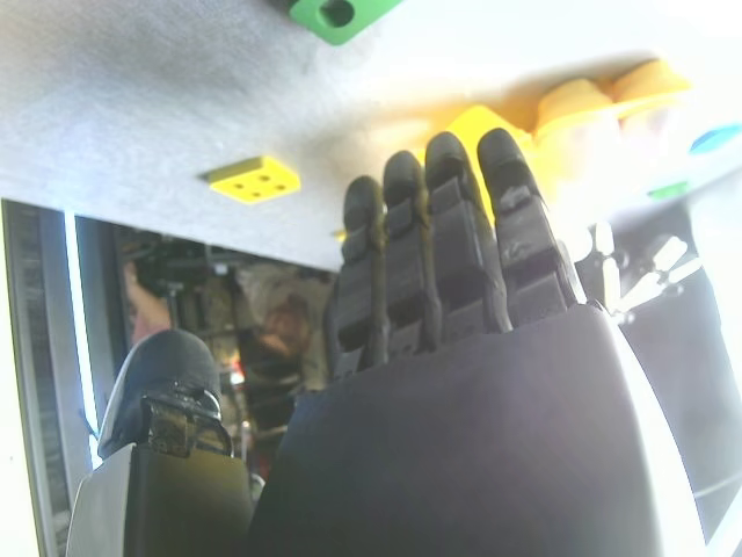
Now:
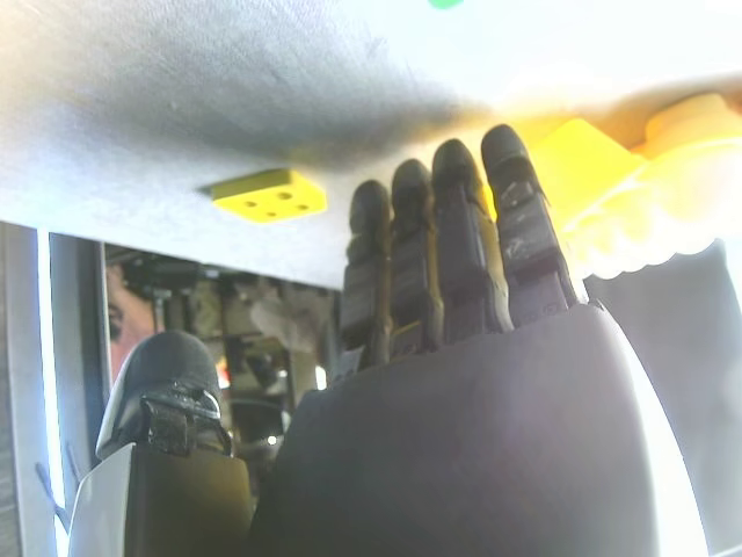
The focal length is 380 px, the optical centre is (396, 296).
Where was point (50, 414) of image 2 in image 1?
[85, 381]
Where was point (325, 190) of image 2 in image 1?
[297, 172]
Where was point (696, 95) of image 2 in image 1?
[570, 81]
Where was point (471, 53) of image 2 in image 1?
[376, 66]
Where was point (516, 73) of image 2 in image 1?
[415, 76]
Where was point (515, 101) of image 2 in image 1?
[423, 96]
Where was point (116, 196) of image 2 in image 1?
[137, 184]
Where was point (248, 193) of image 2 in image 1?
[236, 176]
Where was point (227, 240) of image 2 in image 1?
[225, 221]
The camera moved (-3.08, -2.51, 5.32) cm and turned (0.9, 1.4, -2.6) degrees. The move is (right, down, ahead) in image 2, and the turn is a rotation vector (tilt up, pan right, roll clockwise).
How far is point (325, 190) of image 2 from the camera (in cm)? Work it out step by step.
Match in image 1: (297, 172)
Lens distortion: small
Corrected for the turn = (297, 172) rotated by (-0.9, -1.4, 2.6) degrees = (293, 173)
Shift in x = 293 - 325 = -32 px
Pixels from centre = 293 - 396 = -103 px
Depth = (focal length * move right - pixels from centre * move ahead) / shift = (380 * (-3.08) - (-103) * 5.32) / (-32) = (-1170.4 - (-547.96)) / (-32) = -622.44 / (-32) = 19.5 cm
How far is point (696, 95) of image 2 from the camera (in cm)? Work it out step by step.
Match in image 1: (570, 81)
Lens distortion: small
Corrected for the turn = (570, 81) rotated by (-0.9, -1.4, 2.6) degrees = (567, 99)
Shift in x = 567 - 696 = -129 px
Pixels from centre = 567 - 396 = 171 px
Depth = (focal length * move right - pixels from centre * move ahead) / shift = (380 * (-3.08) - 171 * 5.32) / (-129) = (-1170.4 - 909.72) / (-129) = -2080.12 / (-129) = 16.1 cm
